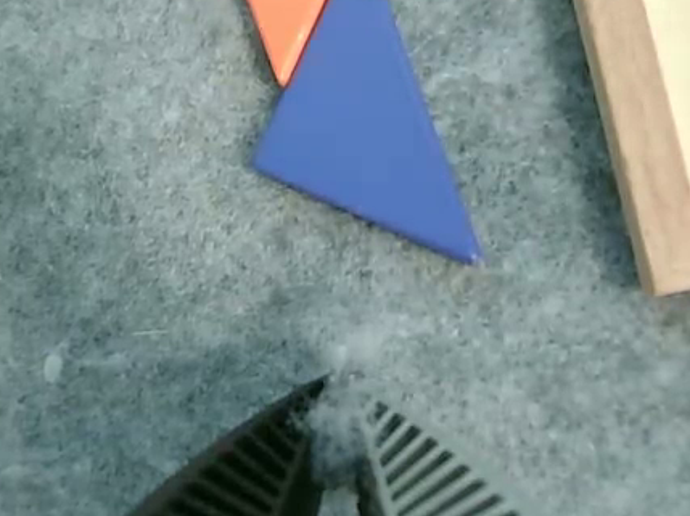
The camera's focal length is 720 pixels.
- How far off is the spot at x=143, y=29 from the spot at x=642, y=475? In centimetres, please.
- 13.6 centimetres
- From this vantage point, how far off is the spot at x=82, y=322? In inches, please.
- 6.1 inches
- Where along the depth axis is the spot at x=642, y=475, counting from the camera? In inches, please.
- 5.0 inches
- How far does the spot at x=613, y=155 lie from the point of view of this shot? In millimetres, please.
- 133 millimetres
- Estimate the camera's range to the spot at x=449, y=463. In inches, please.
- 3.9 inches
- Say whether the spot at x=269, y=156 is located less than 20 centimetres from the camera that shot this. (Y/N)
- Y
